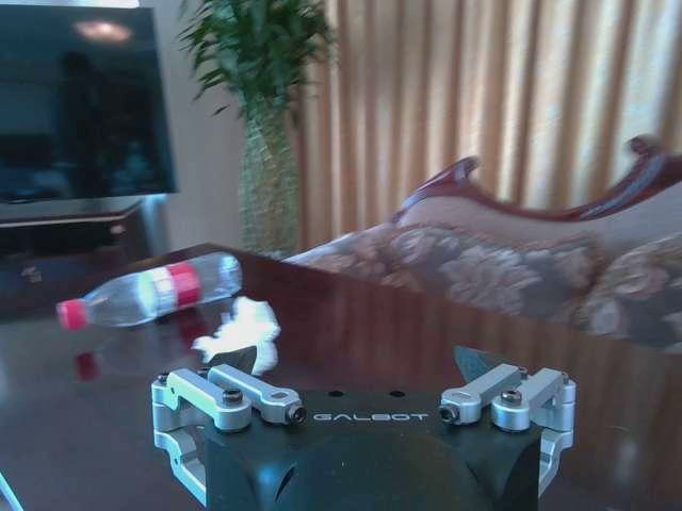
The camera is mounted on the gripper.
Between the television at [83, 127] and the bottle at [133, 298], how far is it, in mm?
Approx. 2110 millimeters.
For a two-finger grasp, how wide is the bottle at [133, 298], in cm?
Approx. 5.8 centimeters.
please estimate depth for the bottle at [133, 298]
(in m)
Approx. 0.483 meters.
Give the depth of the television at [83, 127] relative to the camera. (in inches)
Approx. 84.5 inches.
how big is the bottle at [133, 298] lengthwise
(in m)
Approx. 0.213 meters.
